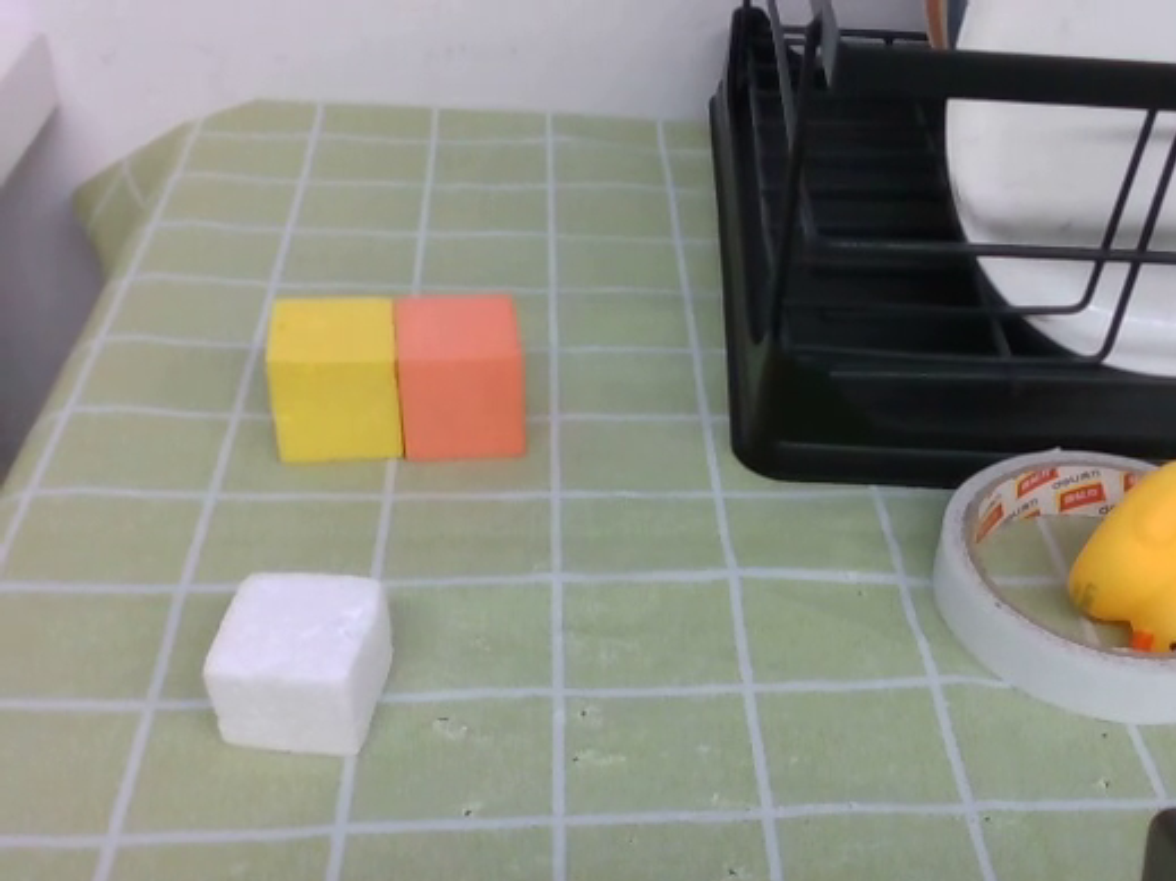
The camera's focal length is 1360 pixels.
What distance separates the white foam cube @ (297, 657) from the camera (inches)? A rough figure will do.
13 inches, roughly.
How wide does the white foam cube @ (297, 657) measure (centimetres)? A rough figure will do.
Probably around 4 centimetres.
